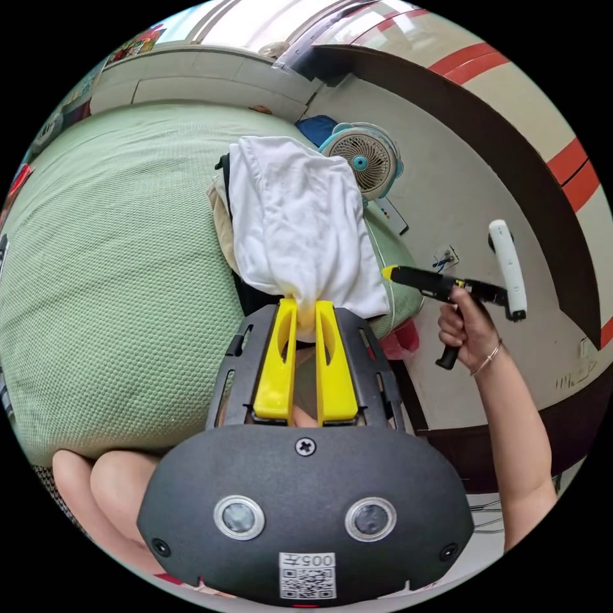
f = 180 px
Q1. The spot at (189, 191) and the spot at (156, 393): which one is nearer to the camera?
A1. the spot at (156, 393)

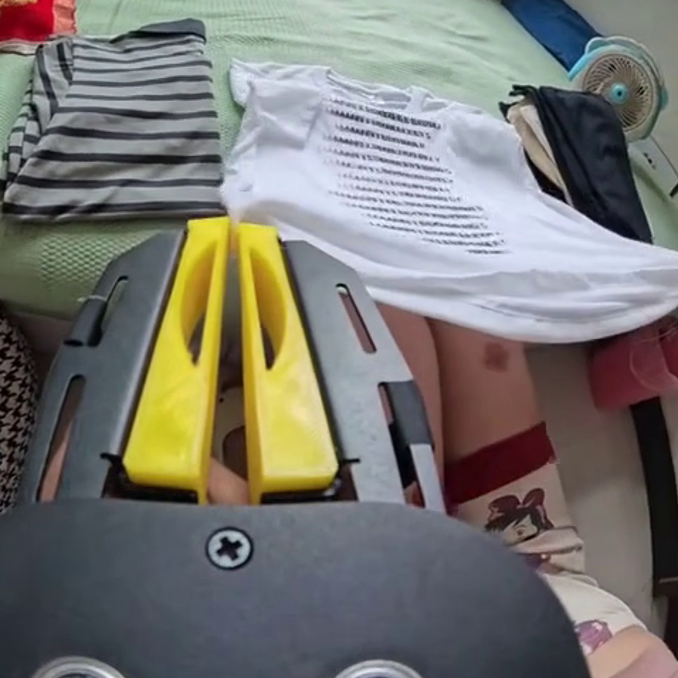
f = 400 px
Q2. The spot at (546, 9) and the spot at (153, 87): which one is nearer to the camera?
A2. the spot at (153, 87)

